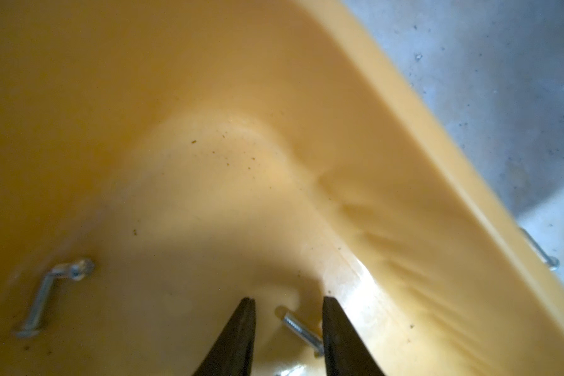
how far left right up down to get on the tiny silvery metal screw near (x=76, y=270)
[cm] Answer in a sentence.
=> That's 9.0 cm left and 2.0 cm up.
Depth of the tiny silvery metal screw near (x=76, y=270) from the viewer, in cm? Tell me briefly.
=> 8.6 cm or so.
